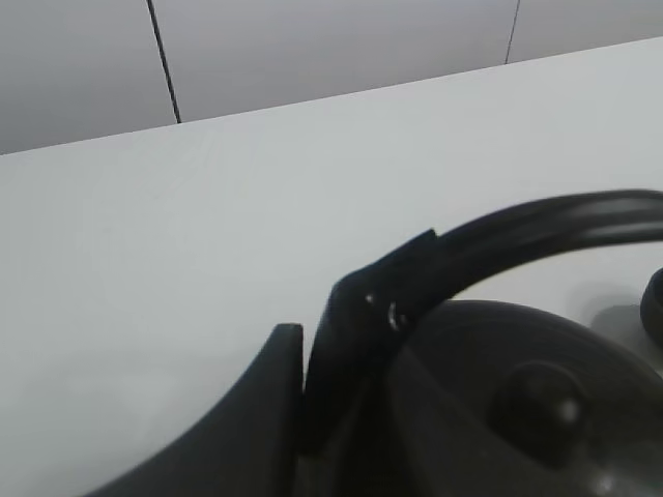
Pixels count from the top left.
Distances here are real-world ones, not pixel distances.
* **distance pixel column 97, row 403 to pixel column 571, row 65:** 52.4 centimeters.
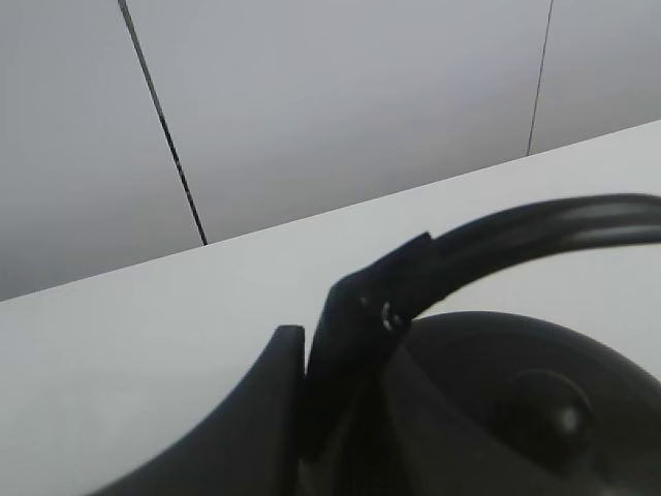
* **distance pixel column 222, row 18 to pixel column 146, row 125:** 11.0 centimeters.
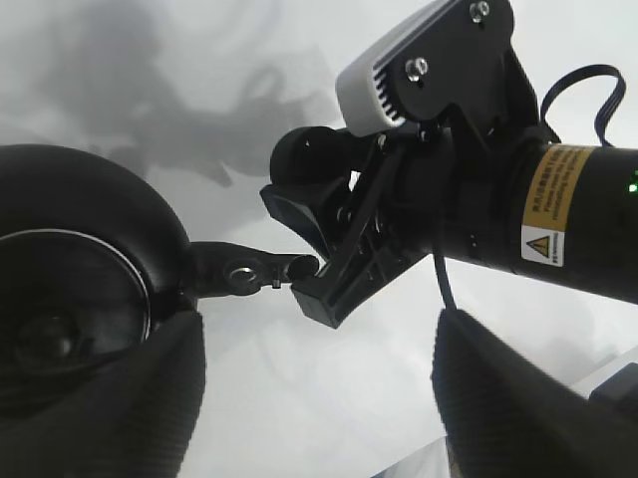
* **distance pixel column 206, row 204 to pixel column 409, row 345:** 20.4 centimeters.
